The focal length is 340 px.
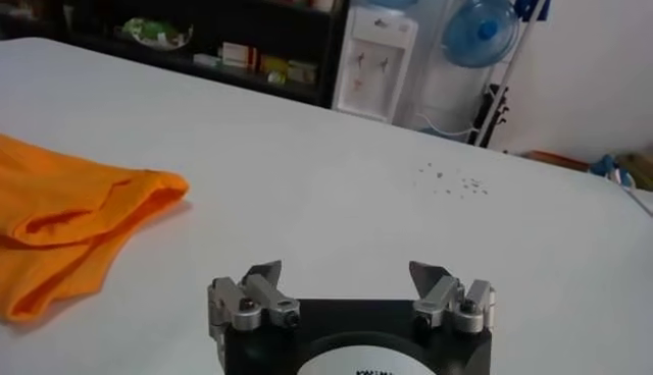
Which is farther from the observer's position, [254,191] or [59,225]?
[254,191]

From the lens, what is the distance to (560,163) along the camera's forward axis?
1824mm

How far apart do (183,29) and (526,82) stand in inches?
73.19

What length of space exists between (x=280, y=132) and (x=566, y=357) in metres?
0.450

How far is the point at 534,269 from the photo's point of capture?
1.244ft

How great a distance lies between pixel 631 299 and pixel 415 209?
248mm

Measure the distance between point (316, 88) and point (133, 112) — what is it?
1.304 m

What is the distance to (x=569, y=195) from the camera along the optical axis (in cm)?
54.0

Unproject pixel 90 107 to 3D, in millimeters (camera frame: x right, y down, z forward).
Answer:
(-363, -127, 507)

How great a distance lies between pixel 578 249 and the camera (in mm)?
425

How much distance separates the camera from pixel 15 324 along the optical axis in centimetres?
23.6

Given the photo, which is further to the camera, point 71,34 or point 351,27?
point 71,34

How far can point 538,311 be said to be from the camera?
1.078 feet

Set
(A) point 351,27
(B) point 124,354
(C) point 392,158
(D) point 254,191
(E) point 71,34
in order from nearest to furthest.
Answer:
(B) point 124,354
(D) point 254,191
(C) point 392,158
(A) point 351,27
(E) point 71,34

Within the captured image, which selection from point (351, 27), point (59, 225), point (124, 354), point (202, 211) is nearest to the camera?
point (124, 354)

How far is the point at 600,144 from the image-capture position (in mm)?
1794

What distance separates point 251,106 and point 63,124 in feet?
0.900

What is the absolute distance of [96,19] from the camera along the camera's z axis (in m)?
1.810

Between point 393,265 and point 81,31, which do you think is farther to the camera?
point 81,31

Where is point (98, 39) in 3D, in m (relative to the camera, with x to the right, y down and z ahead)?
(-1.199, -0.787, 1.733)

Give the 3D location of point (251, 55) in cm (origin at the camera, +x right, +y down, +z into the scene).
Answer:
(-41.8, -72.1, 178.9)

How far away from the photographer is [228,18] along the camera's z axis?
1793mm

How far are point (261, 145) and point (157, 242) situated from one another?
0.225m
